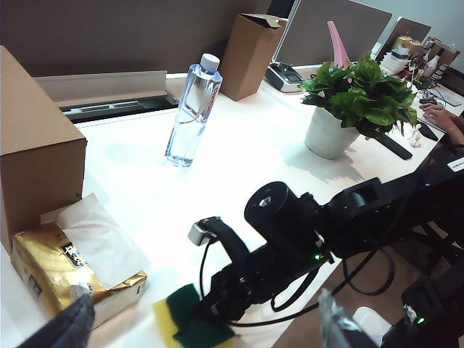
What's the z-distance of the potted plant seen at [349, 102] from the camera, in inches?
~31.7 inches
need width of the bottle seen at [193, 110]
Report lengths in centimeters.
~6.0 centimeters
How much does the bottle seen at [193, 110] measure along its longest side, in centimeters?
~23.4 centimeters
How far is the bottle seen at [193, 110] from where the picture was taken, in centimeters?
~61.5 centimeters
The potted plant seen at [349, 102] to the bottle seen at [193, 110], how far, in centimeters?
~40.5 centimeters
